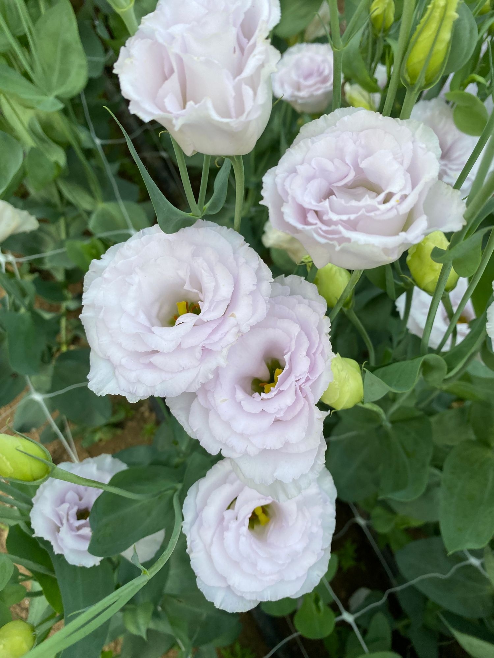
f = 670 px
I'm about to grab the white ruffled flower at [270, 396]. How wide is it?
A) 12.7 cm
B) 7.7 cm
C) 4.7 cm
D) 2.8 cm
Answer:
B) 7.7 cm
